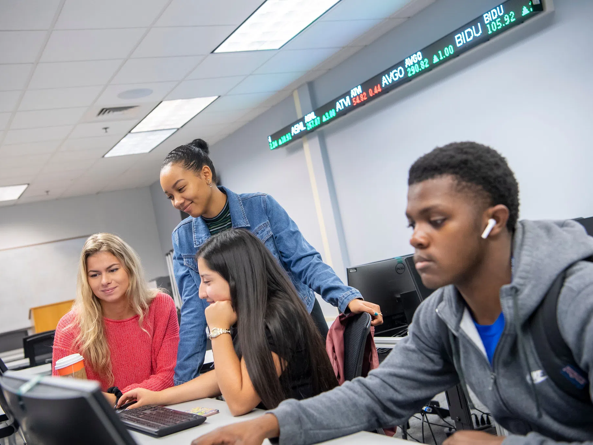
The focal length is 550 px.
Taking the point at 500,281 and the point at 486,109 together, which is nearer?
the point at 500,281

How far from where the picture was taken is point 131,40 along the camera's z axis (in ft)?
11.8

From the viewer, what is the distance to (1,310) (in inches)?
319

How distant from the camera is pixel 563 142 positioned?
3429 mm

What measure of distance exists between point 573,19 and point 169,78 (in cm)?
291

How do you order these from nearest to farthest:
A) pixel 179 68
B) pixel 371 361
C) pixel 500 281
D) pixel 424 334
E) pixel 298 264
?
pixel 500 281 < pixel 424 334 < pixel 371 361 < pixel 298 264 < pixel 179 68

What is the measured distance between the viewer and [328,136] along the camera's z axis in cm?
542

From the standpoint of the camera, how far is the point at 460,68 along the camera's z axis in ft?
13.1

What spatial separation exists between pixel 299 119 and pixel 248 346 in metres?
4.12

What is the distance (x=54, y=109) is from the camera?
15.2 ft

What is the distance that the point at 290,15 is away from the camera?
379 centimetres

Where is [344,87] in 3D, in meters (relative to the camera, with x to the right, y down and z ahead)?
(0.44, -1.22, 4.99)

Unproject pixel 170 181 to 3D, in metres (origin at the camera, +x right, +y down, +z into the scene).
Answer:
(-0.44, -0.14, 1.94)

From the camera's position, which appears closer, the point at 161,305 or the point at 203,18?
the point at 161,305

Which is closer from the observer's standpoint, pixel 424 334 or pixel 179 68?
pixel 424 334

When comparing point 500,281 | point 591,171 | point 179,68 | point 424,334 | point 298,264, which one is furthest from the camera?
point 179,68

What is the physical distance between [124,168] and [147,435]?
671 cm

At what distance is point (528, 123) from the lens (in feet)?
11.8

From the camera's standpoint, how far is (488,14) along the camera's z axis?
3.49 metres

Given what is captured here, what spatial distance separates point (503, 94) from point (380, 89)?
998 millimetres

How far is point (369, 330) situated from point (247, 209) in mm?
792

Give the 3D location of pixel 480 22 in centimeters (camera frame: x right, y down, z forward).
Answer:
(117, -127, 355)

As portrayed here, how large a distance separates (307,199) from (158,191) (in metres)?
4.15
